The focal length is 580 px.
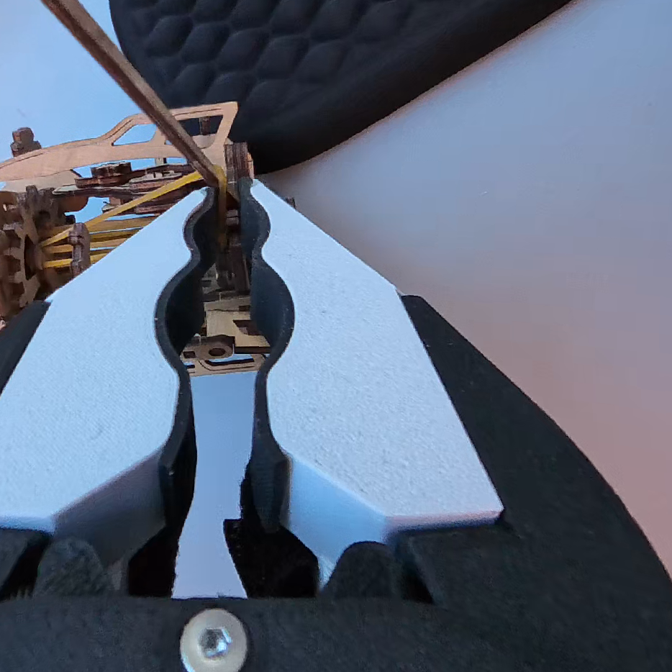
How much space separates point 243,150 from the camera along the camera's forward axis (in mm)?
145

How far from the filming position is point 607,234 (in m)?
0.181

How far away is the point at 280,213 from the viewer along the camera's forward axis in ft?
0.379

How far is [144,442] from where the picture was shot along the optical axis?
2.83 inches

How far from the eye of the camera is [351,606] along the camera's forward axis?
59 millimetres

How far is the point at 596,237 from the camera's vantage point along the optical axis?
0.182m

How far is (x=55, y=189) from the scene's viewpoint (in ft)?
0.485

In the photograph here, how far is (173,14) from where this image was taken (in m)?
0.190

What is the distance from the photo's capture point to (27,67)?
8.90 inches
